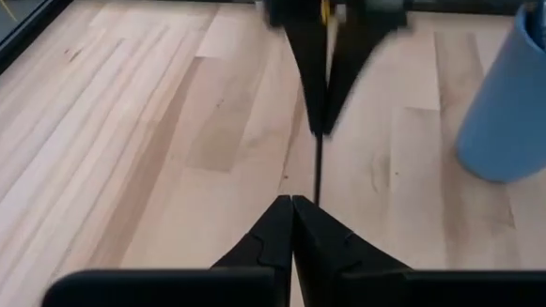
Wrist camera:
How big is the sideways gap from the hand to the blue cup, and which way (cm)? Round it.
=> With respect to the gripper tips, the lateral displacement of the blue cup is 16cm to the right.
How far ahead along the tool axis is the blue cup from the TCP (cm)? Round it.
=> Projected onto the approach axis, the distance from the fingertips to the blue cup comes to 10cm.
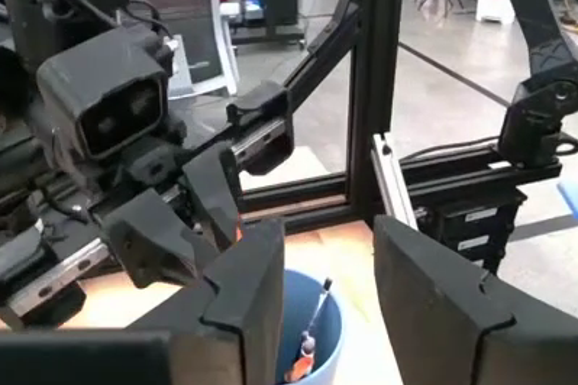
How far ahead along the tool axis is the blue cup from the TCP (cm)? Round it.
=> Projected onto the approach axis, the distance from the fingertips to the blue cup comes to 15cm.
